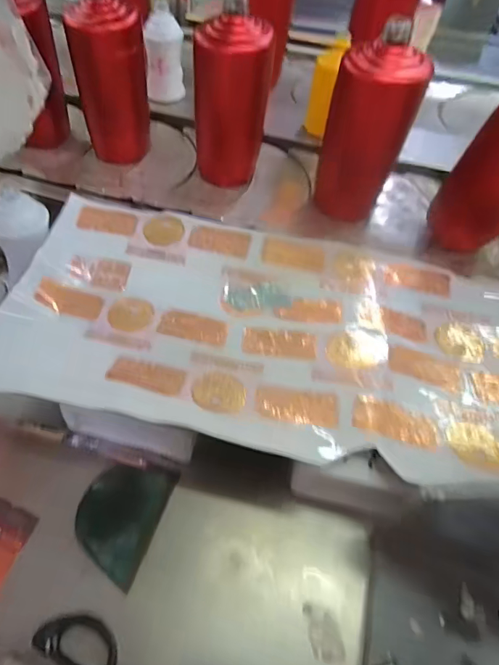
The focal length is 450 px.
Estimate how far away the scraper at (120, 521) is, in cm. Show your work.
Opposite edges: (174, 472), (121, 590)
Physical span: about 9.5 cm
Span in the image = sqrt((174 - 121)^2 + (590 - 472)^2) = 129 px
Depth = focal length * physical span / span in the image = 450 * 9.5 / 129 = 33.1 cm
